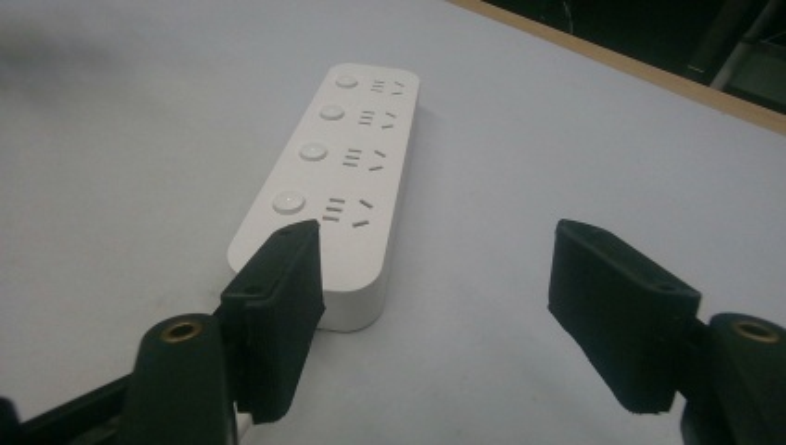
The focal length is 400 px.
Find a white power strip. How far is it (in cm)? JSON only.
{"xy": [334, 180], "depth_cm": 20.8}
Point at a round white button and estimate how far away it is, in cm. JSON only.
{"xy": [288, 201], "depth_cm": 19.2}
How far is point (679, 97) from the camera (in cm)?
38.3
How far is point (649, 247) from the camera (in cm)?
23.7
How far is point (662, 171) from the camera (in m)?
0.295
